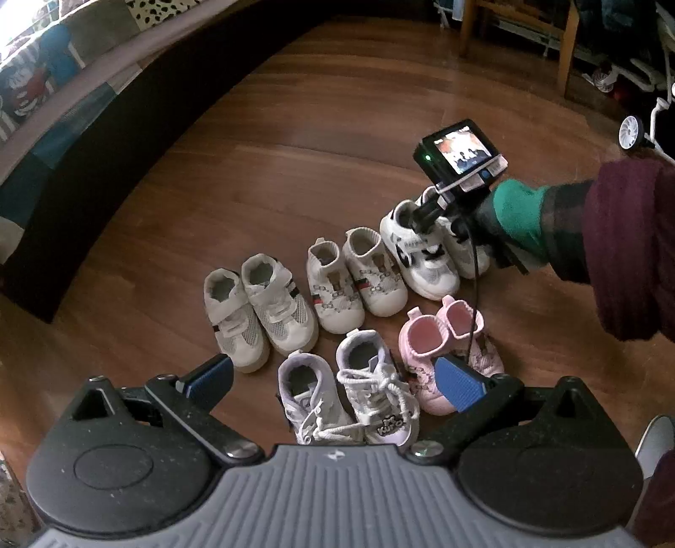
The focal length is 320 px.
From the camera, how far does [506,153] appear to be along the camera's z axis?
0.594 metres

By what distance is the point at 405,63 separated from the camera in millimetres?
816

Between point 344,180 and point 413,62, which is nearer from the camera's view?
point 344,180

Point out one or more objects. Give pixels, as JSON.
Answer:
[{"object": "stroller wheel", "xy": [631, 133]}, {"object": "patterned cover", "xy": [61, 81]}]

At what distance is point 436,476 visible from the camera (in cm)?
5.2

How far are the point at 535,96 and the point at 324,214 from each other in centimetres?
80.1

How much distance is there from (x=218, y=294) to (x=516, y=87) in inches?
39.67

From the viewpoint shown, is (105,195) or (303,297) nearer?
(303,297)

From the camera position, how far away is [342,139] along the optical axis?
642mm

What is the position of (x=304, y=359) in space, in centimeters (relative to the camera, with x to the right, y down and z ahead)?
(-4.1, 9.4, 36.7)

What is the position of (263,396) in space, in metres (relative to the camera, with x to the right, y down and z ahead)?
(-0.106, 0.163, 0.415)

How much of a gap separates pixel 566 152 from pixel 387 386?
730 millimetres

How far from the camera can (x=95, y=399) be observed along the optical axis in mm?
71

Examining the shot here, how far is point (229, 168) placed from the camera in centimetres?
63.4

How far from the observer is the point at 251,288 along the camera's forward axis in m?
0.423

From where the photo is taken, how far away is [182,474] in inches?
1.90

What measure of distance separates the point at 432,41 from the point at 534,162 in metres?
0.732

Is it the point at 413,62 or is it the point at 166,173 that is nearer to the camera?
the point at 166,173
